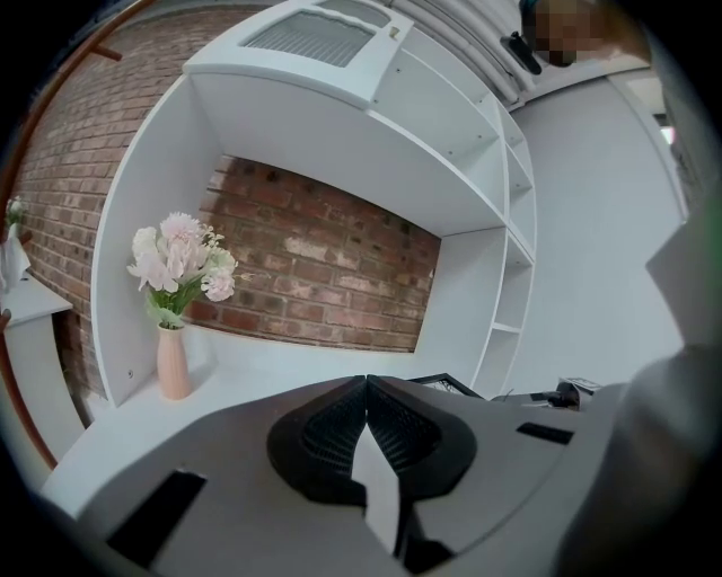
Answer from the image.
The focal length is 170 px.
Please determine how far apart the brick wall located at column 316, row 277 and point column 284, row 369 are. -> It's about 25.7 cm.
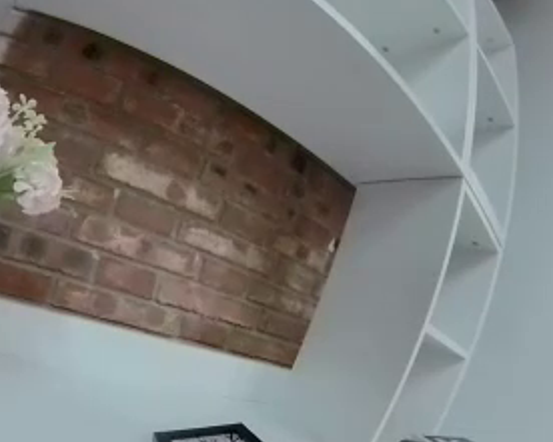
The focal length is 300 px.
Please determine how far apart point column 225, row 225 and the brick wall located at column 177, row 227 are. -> It's about 9.7 cm.
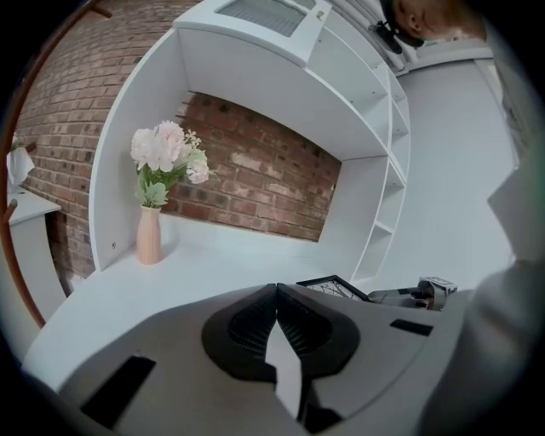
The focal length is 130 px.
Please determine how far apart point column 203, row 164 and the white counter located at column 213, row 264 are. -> It's about 25.3 cm.
